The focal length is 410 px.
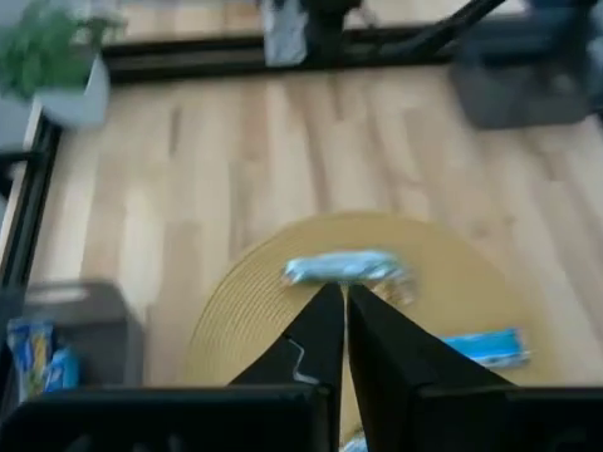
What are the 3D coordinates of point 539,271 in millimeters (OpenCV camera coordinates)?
(264, 51, 444)

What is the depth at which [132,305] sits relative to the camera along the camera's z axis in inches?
16.46

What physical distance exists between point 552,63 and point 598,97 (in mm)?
110

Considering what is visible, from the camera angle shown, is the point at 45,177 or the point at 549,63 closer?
the point at 45,177

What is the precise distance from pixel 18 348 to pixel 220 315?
18.4 cm

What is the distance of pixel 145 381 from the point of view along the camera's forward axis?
15.07 inches

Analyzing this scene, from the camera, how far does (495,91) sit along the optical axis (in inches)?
19.56

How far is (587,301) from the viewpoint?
1.402ft

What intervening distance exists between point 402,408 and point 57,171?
54.7cm

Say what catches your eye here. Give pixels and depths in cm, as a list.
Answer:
- blue-white bar [343,266]: 41.5 cm

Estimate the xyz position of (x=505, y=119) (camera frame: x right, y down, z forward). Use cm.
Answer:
(26.9, -14.0, 53.0)

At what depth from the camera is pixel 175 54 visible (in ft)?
1.929

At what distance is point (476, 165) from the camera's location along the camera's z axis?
51.3 centimetres

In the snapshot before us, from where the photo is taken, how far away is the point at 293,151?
518 mm

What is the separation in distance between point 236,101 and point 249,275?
0.847 feet

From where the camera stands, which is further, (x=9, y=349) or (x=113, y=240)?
(x=113, y=240)

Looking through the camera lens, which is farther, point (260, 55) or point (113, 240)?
point (260, 55)

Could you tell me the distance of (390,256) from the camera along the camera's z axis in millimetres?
433
